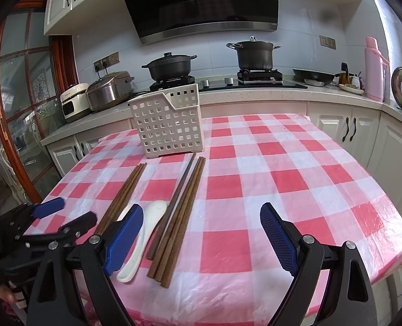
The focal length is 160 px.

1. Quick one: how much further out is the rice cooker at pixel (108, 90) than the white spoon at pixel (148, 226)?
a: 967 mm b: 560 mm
b
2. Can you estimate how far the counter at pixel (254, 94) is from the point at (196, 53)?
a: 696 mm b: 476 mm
a
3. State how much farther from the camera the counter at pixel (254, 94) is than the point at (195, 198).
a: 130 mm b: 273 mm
b
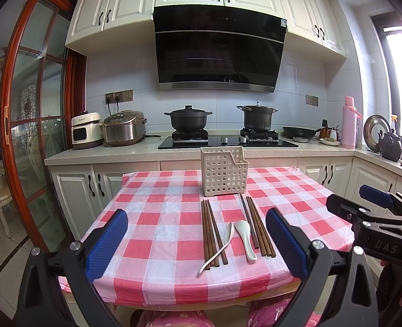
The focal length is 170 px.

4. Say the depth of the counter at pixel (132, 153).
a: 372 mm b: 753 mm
b
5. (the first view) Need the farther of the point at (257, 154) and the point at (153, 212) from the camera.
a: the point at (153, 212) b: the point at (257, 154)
b
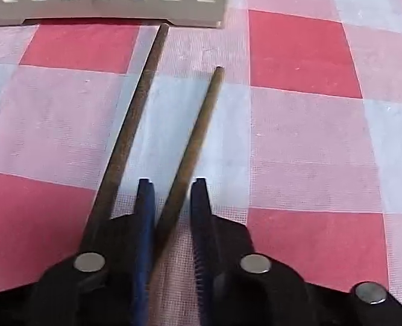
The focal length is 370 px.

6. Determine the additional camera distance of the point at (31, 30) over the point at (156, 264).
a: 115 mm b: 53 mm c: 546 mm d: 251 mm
b
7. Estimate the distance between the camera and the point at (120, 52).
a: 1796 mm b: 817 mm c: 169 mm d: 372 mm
c
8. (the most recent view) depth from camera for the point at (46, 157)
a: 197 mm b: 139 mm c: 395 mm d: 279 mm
b
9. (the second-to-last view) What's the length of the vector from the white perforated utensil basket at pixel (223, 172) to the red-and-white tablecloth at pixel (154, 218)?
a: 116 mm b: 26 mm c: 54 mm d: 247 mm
d
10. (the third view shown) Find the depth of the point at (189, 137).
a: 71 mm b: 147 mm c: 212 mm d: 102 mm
b
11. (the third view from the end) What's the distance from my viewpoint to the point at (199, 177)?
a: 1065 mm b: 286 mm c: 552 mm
b
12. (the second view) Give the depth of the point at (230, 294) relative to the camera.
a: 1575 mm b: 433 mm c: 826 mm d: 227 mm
d
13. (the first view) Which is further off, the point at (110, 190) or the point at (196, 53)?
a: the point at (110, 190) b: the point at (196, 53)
b
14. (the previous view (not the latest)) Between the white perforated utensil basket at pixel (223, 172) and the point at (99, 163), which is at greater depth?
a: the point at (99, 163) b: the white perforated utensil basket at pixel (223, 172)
a
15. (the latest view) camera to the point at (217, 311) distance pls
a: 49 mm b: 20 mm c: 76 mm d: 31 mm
c
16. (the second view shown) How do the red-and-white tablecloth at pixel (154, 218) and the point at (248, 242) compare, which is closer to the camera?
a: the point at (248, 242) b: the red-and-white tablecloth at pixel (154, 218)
a
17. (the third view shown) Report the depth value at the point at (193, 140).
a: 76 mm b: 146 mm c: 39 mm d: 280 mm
b
